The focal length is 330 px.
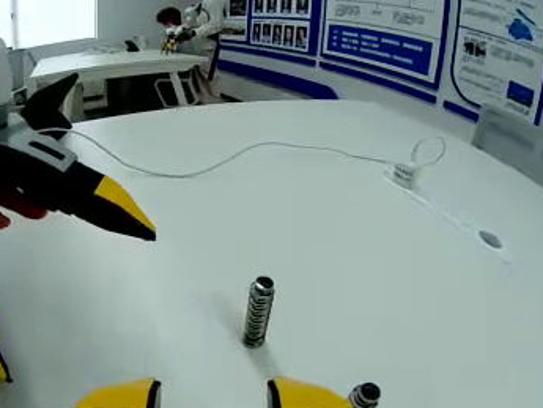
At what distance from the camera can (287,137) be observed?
642mm

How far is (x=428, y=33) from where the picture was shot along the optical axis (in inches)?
75.39

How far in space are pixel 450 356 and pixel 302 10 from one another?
10.767 ft

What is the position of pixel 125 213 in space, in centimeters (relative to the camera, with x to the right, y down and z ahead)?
(-8.5, 0.5, 18.0)

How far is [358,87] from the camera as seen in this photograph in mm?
2613

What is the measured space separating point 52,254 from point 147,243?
0.318 ft

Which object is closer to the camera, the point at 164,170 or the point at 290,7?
the point at 164,170

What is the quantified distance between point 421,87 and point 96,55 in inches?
103.88

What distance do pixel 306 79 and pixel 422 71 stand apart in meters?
1.290

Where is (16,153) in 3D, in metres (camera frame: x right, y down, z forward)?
(-0.149, -0.033, 0.152)

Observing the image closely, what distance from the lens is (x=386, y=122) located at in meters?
0.913

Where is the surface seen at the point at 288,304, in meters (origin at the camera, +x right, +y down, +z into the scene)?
(0.016, 0.081, 0.261)

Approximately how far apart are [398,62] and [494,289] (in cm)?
233.1

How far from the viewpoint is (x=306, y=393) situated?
8.7 cm

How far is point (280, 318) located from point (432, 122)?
232.8cm

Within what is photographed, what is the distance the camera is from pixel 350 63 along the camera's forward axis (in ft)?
8.498

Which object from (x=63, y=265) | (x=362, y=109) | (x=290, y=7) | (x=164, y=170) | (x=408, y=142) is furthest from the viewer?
(x=290, y=7)

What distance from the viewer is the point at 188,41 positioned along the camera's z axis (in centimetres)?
245.8

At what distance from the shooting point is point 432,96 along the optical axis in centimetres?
208.4

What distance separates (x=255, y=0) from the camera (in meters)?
3.306

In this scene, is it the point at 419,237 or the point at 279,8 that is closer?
the point at 419,237

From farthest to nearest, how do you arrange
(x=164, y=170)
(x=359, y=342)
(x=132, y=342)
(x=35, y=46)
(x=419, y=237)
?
(x=35, y=46) → (x=164, y=170) → (x=419, y=237) → (x=359, y=342) → (x=132, y=342)

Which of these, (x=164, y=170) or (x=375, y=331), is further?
(x=164, y=170)
